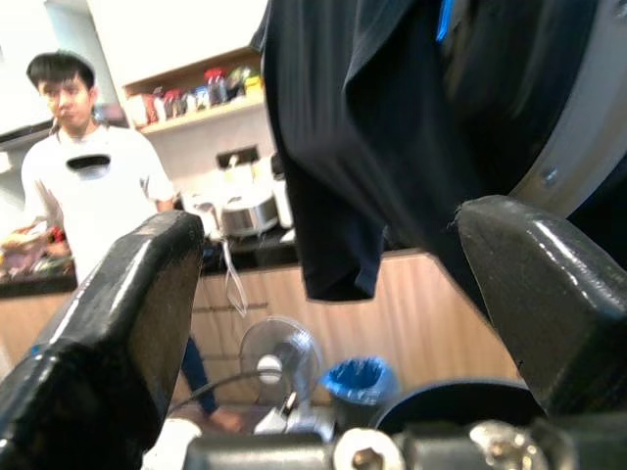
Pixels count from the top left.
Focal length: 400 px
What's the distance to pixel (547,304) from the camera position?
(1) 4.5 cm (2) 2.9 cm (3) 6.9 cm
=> (3)
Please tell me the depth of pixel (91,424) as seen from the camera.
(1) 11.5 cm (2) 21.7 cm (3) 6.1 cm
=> (3)
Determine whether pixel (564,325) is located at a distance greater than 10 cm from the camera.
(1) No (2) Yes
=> (1)
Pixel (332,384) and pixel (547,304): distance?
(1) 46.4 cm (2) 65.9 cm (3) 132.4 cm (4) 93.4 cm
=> (3)
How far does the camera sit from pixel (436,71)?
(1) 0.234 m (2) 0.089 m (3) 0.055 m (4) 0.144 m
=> (1)
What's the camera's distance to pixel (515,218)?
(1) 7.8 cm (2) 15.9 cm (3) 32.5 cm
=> (1)
